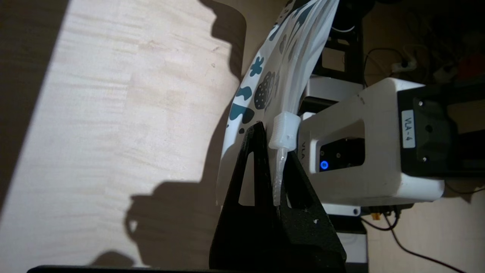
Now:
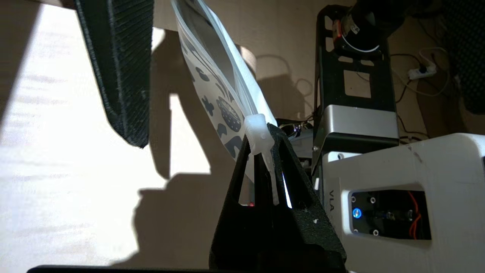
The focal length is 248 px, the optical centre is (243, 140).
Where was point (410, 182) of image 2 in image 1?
[356, 120]
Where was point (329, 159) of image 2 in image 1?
[304, 118]
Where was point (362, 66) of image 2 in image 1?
[338, 44]
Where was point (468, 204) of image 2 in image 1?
[386, 125]
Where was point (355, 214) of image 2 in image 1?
[323, 166]
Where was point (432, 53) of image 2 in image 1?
[414, 50]
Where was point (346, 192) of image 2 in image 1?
[314, 141]
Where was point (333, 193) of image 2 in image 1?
[304, 145]
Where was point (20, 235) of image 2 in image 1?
[70, 123]
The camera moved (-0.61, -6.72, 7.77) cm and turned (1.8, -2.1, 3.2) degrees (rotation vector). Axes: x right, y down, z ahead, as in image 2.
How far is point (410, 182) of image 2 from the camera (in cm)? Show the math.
In image 1: (356, 120)
Lens distortion: small
Without the rotation = (356, 120) rotated by (-1.8, 2.1, -3.2) degrees = (366, 121)
Parallax in y = 121 − 182 = -61 px
Pixels from centre = 121 − 140 = -19 px
Depth = (focal length × move down − pixels from centre × move ahead) ÷ parallax = (248 × (-6.72) − (-19) × 7.77) ÷ (-61) = (-1666.56 − (-147.63)) ÷ (-61) = -1518.93 ÷ (-61) = 24.9 cm
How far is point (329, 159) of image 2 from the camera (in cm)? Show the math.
In image 1: (304, 118)
Lens distortion: small
Without the rotation = (304, 118) rotated by (-1.8, 2.1, -3.2) degrees = (312, 122)
Parallax in y = 122 − 159 = -37 px
Pixels from centre = 122 − 140 = -18 px
Depth = (focal length × move down − pixels from centre × move ahead) ÷ parallax = (248 × (-6.72) − (-18) × 7.77) ÷ (-37) = (-1666.56 − (-139.86)) ÷ (-37) = -1526.7 ÷ (-37) = 41.3 cm
